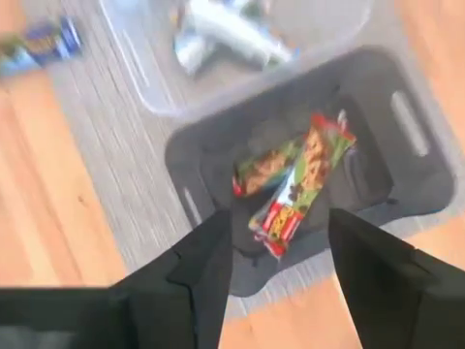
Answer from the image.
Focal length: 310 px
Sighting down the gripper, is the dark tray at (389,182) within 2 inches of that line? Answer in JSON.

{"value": false}

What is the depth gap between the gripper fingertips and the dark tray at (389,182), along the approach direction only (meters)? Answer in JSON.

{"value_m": 0.185}

